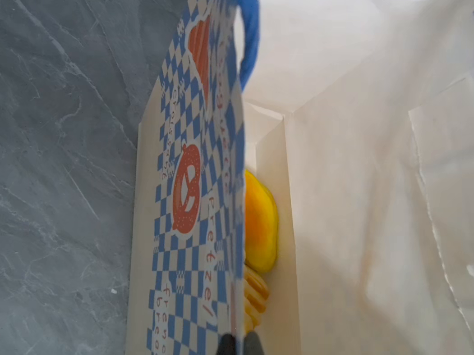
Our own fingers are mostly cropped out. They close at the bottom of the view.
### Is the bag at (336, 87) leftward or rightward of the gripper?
right

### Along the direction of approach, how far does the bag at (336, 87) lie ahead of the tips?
about 8.0 in

